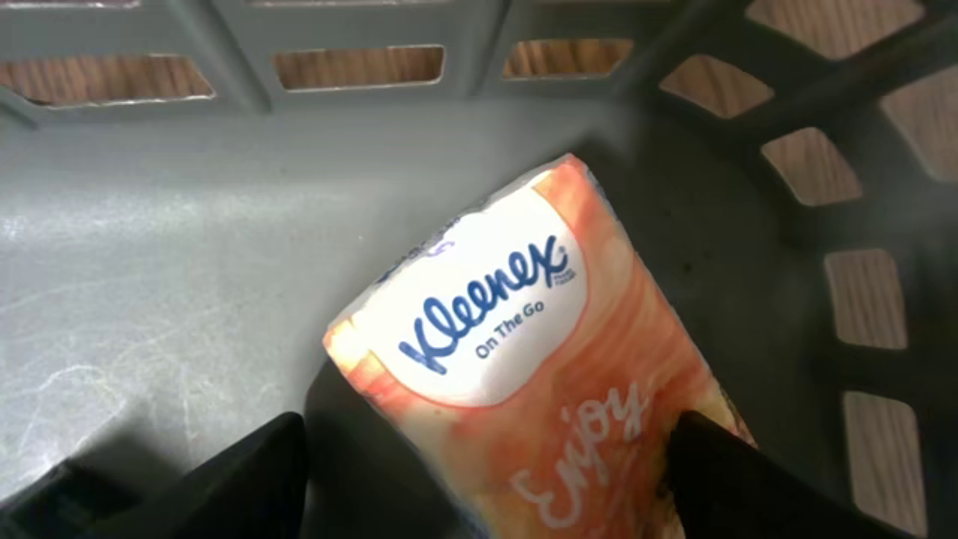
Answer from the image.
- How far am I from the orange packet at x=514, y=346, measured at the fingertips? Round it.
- Around 0.03 m.
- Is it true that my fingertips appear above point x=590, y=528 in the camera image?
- Yes.
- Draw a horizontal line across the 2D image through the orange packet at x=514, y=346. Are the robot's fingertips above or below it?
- Below.
